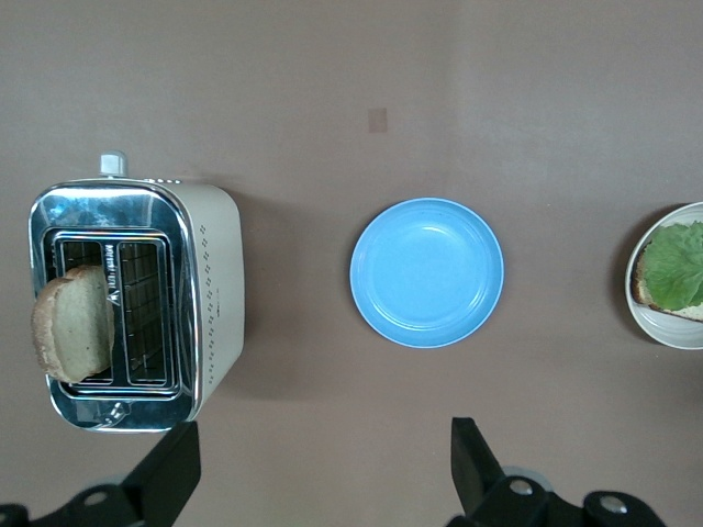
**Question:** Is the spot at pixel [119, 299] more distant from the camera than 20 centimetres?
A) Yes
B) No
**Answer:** A

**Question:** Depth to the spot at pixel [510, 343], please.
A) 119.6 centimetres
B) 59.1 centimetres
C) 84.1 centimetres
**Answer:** B

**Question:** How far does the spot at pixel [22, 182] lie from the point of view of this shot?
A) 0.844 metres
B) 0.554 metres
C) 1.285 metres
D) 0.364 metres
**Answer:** B

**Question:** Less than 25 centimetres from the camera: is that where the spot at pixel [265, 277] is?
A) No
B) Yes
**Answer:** A

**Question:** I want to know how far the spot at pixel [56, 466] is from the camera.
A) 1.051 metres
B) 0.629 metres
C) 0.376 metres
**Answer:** B

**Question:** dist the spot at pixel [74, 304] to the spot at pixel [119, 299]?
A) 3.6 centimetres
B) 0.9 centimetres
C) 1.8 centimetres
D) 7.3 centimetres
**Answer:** A

